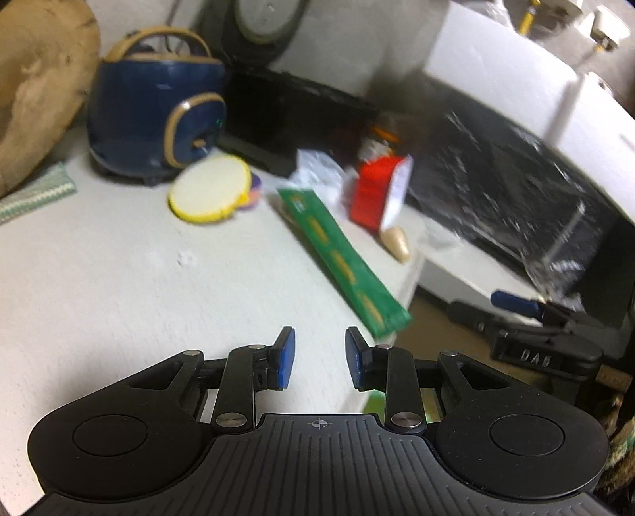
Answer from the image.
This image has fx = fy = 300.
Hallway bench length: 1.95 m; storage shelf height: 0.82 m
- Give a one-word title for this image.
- Gripper
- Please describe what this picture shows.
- A black two-fingered gripper faces a pale tabletop holding a blue handled appliance, a long green packet, a red and white box and a few other items, with dark plastic-covered equipment behind.
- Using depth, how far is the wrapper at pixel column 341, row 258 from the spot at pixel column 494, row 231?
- About 39.7cm apart.
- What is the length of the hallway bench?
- 1.95 m
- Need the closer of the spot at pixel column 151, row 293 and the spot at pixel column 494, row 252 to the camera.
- The spot at pixel column 151, row 293 is nearer the lens.
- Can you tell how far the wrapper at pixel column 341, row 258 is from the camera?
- Around 34.4cm.
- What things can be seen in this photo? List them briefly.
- Black gripper, blue appliance, green packet, red and white box, yellow-rimmed round item, wooden slab, cloth, clear plastic
